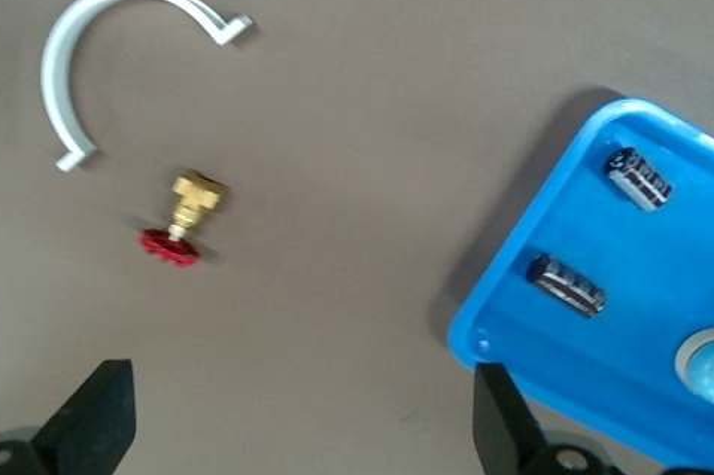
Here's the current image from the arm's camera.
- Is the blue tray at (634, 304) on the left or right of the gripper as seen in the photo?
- right
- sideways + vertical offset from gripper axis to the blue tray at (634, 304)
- right 26.9 centimetres; down 8.2 centimetres
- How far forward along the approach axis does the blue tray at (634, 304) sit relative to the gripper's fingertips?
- 33.7 centimetres
